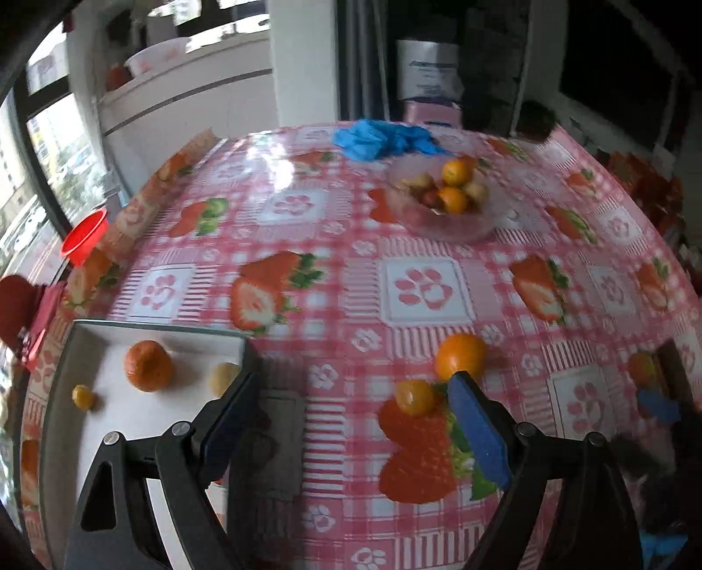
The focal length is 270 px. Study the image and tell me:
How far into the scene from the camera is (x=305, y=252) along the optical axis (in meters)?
0.24

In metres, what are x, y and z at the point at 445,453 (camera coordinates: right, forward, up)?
(0.055, 0.139, -0.093)

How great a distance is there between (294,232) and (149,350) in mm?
174

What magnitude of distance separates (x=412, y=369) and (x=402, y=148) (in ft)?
1.12

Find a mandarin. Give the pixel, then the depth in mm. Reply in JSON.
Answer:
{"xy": [148, 365], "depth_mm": 142}

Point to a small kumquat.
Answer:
[84,397]

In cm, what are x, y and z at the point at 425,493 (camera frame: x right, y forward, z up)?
(4.2, 12.5, -11.3)

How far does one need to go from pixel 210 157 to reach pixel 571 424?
627 millimetres

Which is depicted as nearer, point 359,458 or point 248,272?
point 359,458

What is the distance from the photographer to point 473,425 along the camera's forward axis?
84 mm

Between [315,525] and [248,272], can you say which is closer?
[315,525]

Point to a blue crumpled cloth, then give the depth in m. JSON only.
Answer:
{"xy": [386, 140], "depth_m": 0.363}

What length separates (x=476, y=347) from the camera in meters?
0.15

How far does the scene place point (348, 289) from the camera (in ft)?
0.71

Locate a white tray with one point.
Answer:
[109,417]

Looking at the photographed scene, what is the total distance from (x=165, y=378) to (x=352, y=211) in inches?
9.27

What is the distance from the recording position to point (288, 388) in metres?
0.17

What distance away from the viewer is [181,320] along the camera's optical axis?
0.655 ft

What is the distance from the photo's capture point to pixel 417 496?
0.407 feet

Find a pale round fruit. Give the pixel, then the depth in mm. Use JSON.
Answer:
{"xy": [223, 377], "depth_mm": 147}

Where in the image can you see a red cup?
(86,237)

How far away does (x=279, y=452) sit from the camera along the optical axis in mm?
142

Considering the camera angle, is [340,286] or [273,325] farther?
[340,286]
